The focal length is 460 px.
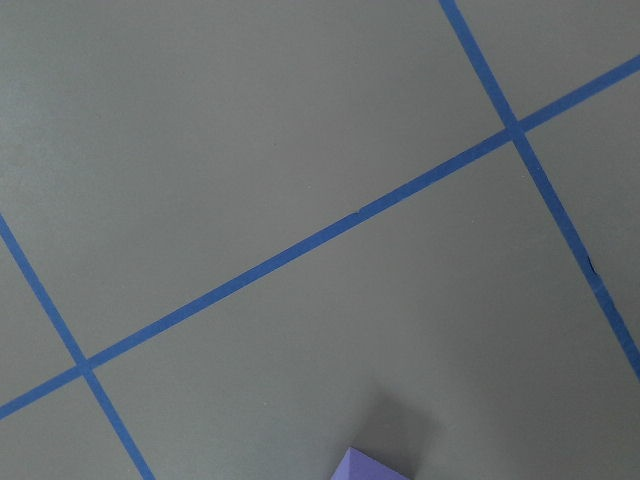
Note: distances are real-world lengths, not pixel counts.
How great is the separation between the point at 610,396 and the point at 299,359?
24.8 centimetres

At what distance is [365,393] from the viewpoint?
0.38m

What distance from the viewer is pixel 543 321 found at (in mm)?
363

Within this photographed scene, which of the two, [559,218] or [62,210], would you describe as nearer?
[559,218]

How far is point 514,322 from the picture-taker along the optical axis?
0.36 metres

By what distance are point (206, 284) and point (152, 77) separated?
0.17m

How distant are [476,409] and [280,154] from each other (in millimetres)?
258

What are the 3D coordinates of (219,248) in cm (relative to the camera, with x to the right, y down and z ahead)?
(-8.2, 0.5, 37.9)

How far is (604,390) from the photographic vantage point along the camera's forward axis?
364 mm

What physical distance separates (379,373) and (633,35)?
31.7 cm

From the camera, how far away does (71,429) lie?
40.9cm

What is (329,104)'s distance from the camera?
359mm

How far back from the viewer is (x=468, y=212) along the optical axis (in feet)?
1.18

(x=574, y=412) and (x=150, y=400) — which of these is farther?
(x=150, y=400)

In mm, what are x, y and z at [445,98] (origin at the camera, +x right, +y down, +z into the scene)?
(95, -109, 352)

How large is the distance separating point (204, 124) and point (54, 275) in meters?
0.18

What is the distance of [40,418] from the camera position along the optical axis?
1.346ft

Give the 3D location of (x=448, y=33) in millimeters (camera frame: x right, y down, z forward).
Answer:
(96, -156, 346)

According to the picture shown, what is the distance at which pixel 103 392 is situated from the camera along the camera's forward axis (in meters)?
0.40

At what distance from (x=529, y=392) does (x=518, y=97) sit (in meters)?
0.23
